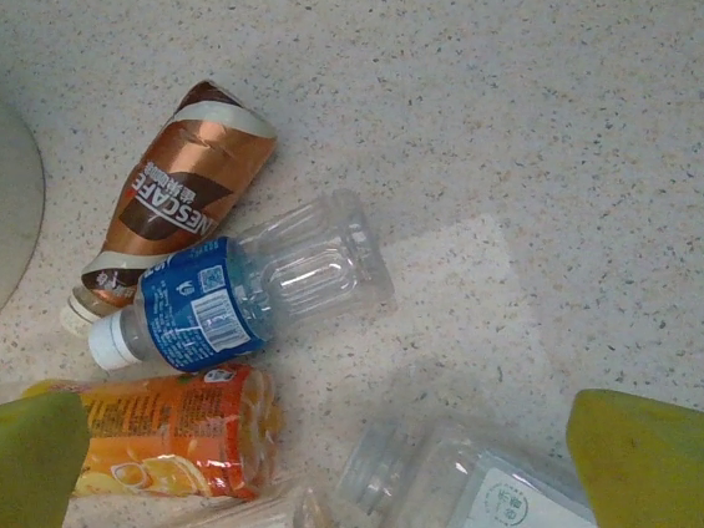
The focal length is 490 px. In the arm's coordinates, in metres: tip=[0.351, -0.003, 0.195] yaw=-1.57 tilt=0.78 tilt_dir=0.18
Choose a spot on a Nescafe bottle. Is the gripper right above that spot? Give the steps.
Nescafe bottle: at (173, 198)
Spot straight below the gripper: (382, 396)
Error right in the image ≈ -0.103 m
Error up in the image ≈ 0.101 m
Image right, in the arm's axes = (cos(yaw), sin(yaw)) = (cos(-1.57), sin(-1.57)) = (0.001, -1.000)
Image up, in the arm's axes = (-sin(yaw), cos(yaw)) = (1.000, 0.001)
Move = error right × image right + error up × image up = -0.103 × (0.001, -1.000) + 0.101 × (1.000, 0.001) = (0.101, 0.103) m
Target = tip + move = (0.351, -0.003) + (0.101, 0.103) = (0.452, 0.100) m
Distance to move = √(0.101² + 0.103²) = 0.144 m
Lined up (within 0.02 m)? 0.144 ≥ 0.02, so no
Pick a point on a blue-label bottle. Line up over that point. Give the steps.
Blue-label bottle: at (254, 292)
Spot straight below the gripper: (382, 396)
Error right in the image ≈ -0.055 m
Error up in the image ≈ 0.049 m
Image right, in the arm's axes = (cos(yaw), sin(yaw)) = (cos(-1.57), sin(-1.57)) = (0.001, -1.000)
Image up, in the arm's axes = (-sin(yaw), cos(yaw)) = (1.000, 0.001)
Move = error right × image right + error up × image up = -0.055 × (0.001, -1.000) + 0.049 × (1.000, 0.001) = (0.049, 0.055) m
Target = tip + move = (0.351, -0.003) + (0.049, 0.055) = (0.400, 0.052) m
Distance to move = √(0.049² + 0.055²) = 0.074 m
Lined up before moving (within 0.02 m)? 0.074 ≥ 0.02, so no
